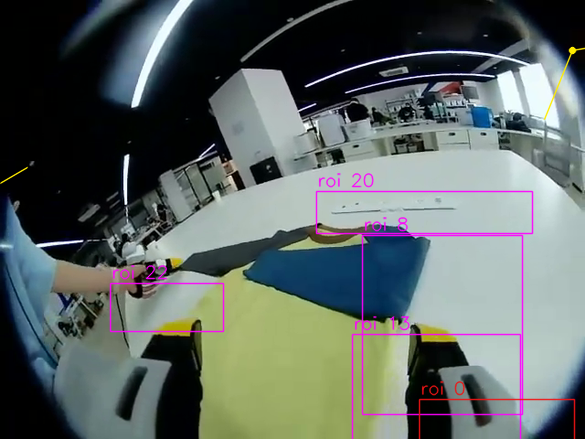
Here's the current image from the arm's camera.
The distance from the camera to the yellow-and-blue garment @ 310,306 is 9 in.
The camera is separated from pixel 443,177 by 16 in.
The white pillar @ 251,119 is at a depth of 95 in.
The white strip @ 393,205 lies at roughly 15 in from the camera.
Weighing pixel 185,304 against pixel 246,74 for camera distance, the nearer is pixel 185,304.
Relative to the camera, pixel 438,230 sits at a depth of 10 in.
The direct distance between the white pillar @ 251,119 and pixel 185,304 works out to 111 in.
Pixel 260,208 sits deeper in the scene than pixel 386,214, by 15 in.
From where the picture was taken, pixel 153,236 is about 156 in away.
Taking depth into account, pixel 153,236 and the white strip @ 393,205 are 214 in apart.
